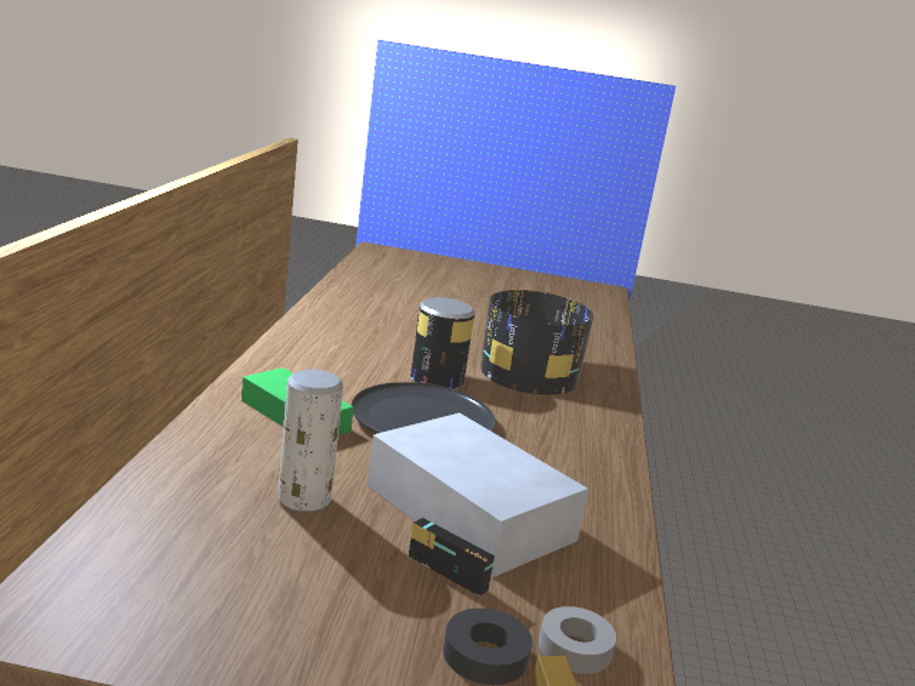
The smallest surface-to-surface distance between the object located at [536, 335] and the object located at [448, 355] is 4.0 cm.
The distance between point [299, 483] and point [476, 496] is 17.3 cm.
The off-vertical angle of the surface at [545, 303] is 1 degree.
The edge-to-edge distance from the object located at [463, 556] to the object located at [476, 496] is 1.8 cm.
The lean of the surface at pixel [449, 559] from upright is 0 degrees.
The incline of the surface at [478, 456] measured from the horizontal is 0 degrees.
